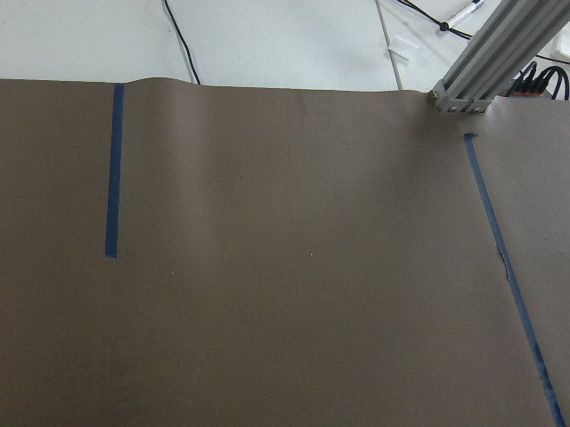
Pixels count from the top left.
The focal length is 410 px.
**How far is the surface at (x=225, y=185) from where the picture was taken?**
Roughly 41.6 cm.

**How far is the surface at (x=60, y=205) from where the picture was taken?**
Roughly 37.6 cm.

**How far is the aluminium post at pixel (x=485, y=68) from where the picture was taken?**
Roughly 44.6 cm.

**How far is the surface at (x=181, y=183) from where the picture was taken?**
Roughly 40.8 cm.

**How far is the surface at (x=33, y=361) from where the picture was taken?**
Roughly 32.3 cm.

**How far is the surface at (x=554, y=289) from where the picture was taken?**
Roughly 44.0 cm.

